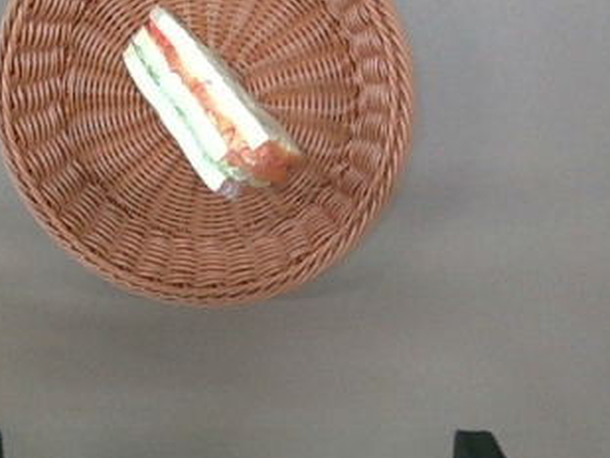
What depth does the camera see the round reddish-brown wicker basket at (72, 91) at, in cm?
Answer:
In camera coordinates, the round reddish-brown wicker basket at (72, 91) has a depth of 56.5 cm.
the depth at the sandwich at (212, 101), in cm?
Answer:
From the lens, the sandwich at (212, 101) is about 48.0 cm away.
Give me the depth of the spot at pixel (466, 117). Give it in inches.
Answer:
The distance from the camera to the spot at pixel (466, 117) is 22.9 in.
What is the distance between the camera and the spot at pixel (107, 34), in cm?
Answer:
In camera coordinates, the spot at pixel (107, 34) has a depth of 55.5 cm.
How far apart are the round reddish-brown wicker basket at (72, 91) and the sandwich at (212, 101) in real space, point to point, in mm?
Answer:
The segment joining the round reddish-brown wicker basket at (72, 91) and the sandwich at (212, 101) has a length of 145 mm.
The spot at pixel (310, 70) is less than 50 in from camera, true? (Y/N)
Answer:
Y.
